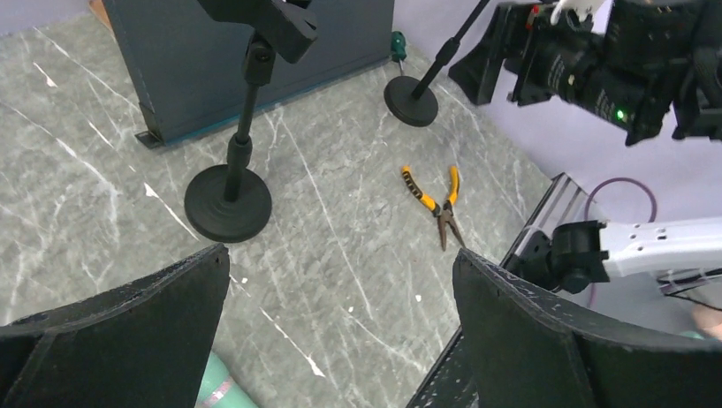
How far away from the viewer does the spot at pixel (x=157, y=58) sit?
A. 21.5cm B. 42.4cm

B

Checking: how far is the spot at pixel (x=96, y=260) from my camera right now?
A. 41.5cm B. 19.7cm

A

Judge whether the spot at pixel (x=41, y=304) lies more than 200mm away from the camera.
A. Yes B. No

A

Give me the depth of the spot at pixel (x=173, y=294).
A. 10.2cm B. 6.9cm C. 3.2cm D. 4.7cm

A

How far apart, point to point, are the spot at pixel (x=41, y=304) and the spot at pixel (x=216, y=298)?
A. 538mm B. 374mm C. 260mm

B

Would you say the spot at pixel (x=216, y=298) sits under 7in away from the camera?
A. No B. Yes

B

